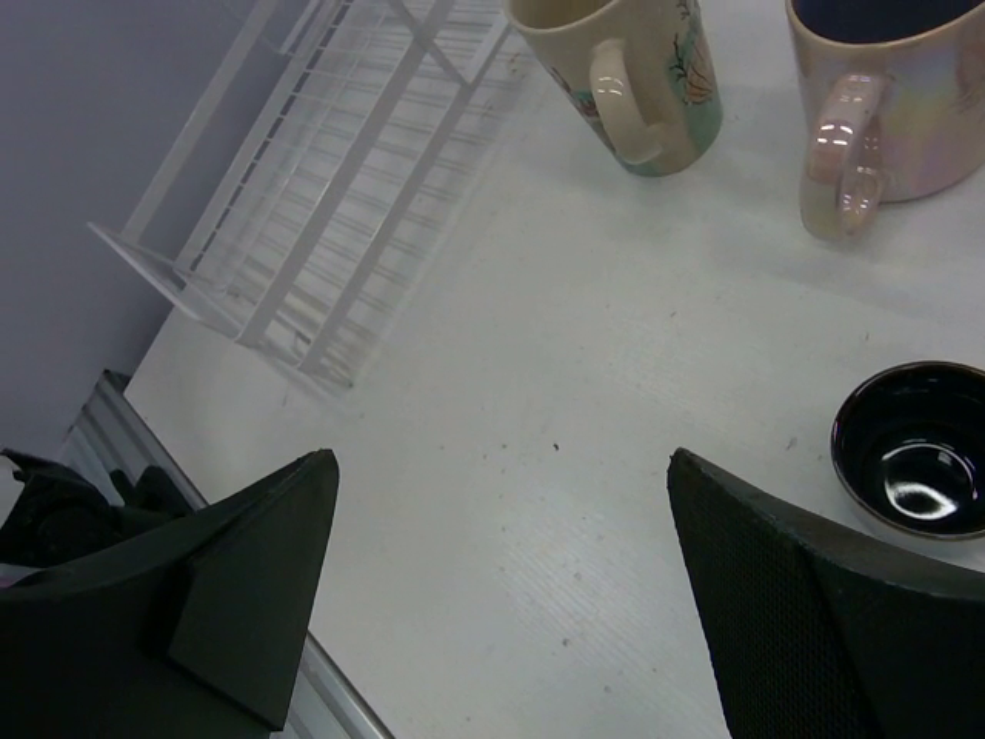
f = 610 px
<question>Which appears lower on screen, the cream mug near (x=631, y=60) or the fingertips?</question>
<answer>the fingertips</answer>
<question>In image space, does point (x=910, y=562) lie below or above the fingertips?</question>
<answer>below</answer>
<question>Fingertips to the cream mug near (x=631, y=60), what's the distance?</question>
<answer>approx 24.2 cm</answer>
